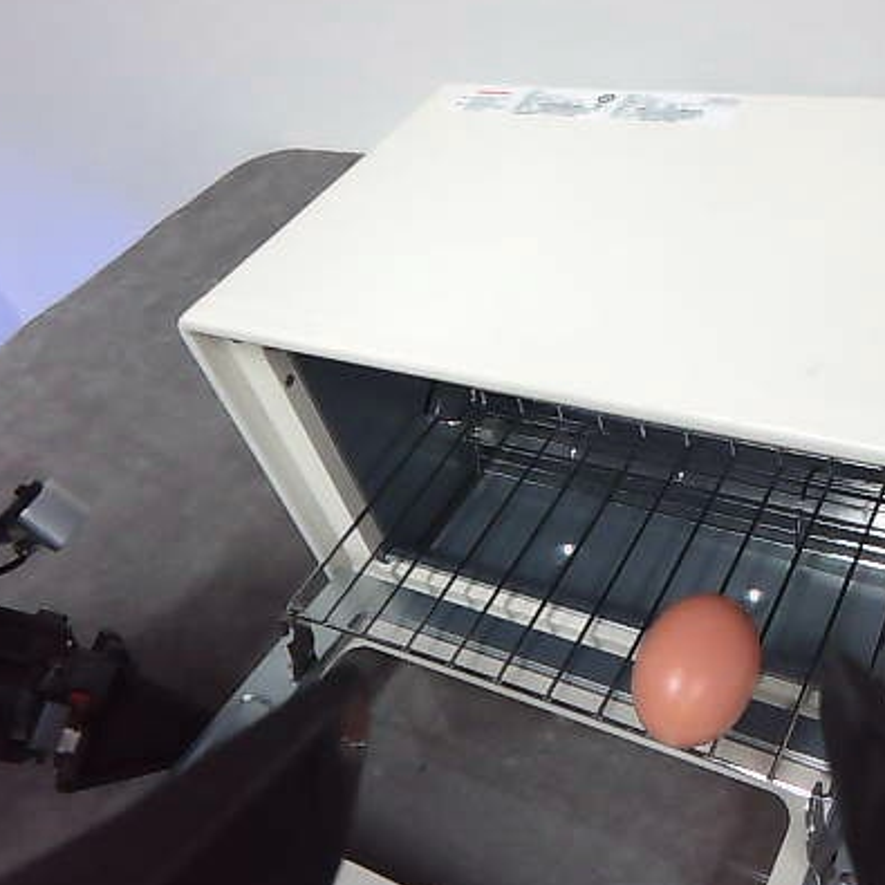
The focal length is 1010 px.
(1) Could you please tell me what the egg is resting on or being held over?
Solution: The wire rack
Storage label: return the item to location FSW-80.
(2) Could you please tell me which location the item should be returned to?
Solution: The item should be returned to location FSW-80.
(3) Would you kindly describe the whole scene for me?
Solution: A cream-coloured toaster oven stands open on a dark grey surface, with a wire rack extending out of it. A brown egg is at the front of the rack, between the dark fingers of a gripper. Part of some other dark equipment is visible on the left, and the background is pale.
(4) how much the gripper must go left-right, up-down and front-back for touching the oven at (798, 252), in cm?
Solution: Move the gripper 7.2 cm to the right, 0.9 cm up and 25.1 cm forward.
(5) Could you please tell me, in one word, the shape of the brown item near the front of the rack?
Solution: Oval
